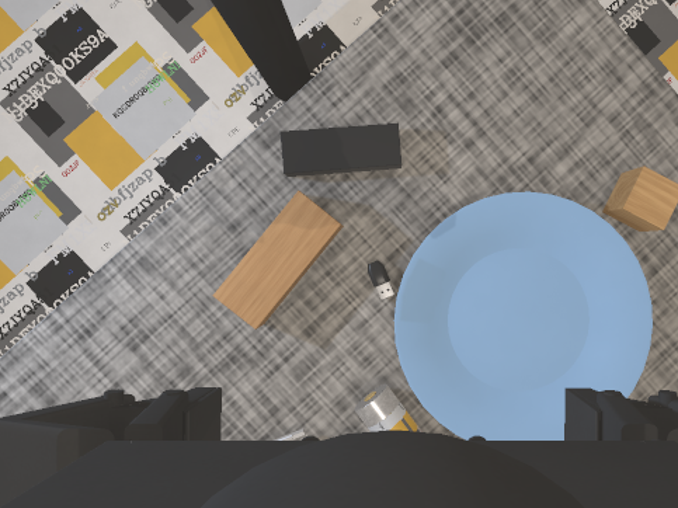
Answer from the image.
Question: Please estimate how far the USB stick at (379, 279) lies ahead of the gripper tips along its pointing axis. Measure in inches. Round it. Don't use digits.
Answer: Eleven inches

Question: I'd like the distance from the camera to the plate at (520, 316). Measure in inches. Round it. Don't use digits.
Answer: Seventeen inches

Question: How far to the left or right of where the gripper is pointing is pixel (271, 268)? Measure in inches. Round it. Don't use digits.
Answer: Four inches left

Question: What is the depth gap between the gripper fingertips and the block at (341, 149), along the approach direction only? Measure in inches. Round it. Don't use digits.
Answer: Ten inches

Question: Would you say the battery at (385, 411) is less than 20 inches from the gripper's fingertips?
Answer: Yes

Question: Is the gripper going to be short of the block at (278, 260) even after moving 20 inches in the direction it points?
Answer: No

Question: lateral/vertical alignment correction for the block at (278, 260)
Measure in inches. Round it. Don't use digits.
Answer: Four inches left, two inches up

